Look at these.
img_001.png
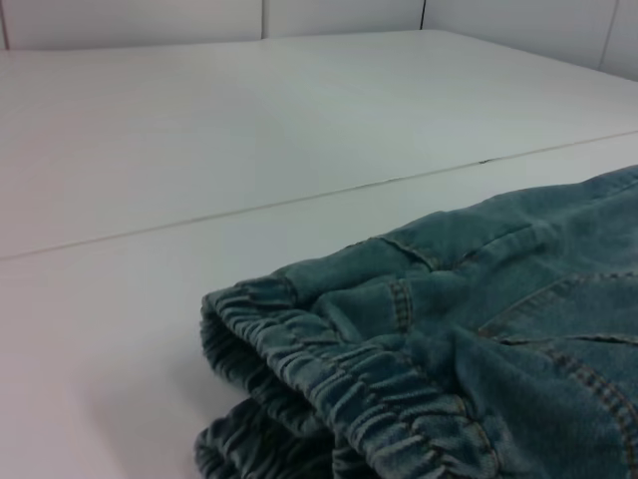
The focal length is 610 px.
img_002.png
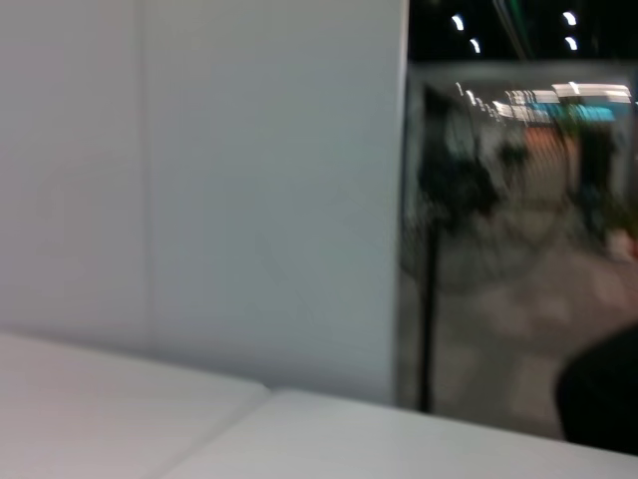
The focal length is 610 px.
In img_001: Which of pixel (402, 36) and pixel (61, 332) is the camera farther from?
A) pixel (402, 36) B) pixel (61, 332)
A
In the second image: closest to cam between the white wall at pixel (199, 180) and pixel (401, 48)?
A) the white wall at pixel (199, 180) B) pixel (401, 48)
B
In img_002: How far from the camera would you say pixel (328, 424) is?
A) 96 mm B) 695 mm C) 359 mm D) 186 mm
B
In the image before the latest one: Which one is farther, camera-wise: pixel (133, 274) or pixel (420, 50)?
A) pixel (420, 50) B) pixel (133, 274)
A
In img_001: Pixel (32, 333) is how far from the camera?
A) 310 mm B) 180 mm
A
